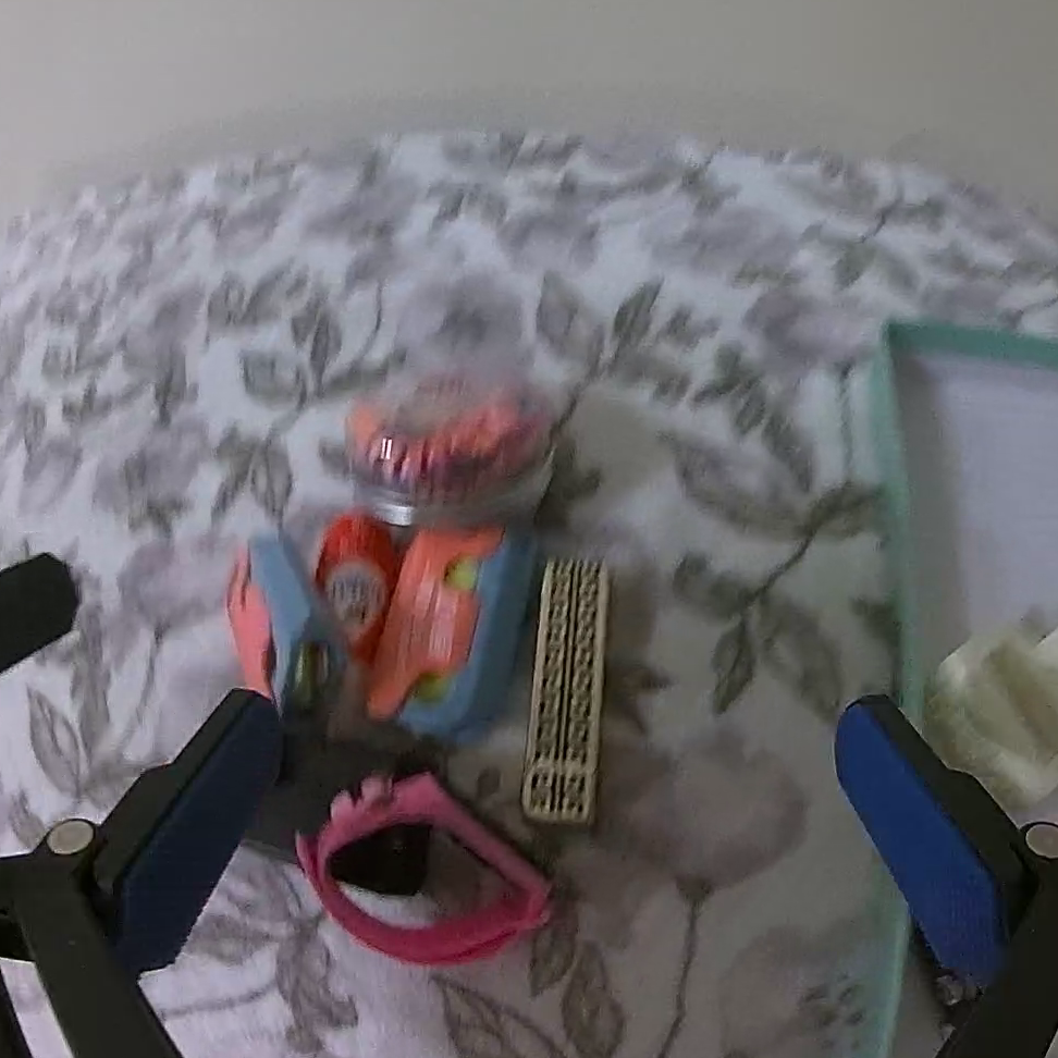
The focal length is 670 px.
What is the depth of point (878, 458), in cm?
22.1
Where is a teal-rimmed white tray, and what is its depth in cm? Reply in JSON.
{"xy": [907, 561], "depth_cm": 17.4}
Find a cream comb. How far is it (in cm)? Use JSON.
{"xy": [569, 691], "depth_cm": 18.4}
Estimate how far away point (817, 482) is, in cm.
22.2
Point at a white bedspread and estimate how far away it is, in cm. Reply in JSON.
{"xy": [128, 408], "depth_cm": 30.3}
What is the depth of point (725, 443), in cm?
23.6
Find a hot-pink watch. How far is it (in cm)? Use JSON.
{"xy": [433, 887], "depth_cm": 17.0}
